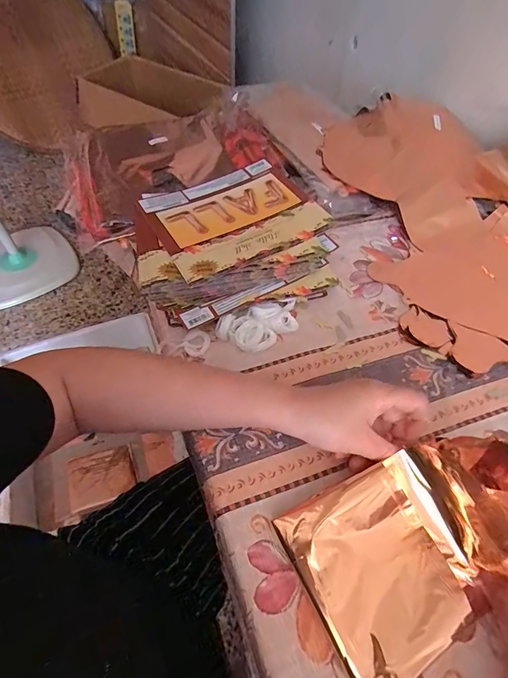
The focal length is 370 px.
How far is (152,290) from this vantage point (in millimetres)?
398

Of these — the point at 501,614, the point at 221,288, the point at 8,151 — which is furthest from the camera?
the point at 8,151

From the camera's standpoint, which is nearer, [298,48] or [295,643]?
[295,643]

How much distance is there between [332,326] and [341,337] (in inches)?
0.70

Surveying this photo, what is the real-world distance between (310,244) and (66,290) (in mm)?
1145

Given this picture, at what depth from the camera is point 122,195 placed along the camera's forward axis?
0.58 meters

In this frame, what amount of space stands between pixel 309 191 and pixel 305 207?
79 millimetres

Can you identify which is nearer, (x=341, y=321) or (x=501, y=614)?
(x=501, y=614)

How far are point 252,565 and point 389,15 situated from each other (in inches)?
51.44

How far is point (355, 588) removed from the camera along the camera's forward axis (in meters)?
0.28

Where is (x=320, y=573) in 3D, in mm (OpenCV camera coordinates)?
(51, 181, 289)

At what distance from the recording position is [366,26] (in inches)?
39.19

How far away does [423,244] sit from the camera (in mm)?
516

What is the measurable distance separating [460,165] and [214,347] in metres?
0.48

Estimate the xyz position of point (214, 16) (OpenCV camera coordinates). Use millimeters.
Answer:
(-146, -1190, 1368)

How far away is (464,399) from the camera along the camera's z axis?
1.278ft

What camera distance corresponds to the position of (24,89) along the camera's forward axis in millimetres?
1577

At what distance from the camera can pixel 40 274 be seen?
1.30 metres

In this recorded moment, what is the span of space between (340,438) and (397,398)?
58 millimetres

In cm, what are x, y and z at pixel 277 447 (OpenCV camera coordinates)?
(2.3, 10.4, 35.8)

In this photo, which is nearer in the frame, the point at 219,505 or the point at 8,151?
the point at 219,505

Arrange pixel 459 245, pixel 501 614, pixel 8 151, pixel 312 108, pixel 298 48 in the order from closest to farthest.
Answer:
pixel 501 614
pixel 459 245
pixel 312 108
pixel 298 48
pixel 8 151

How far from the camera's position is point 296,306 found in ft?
1.47
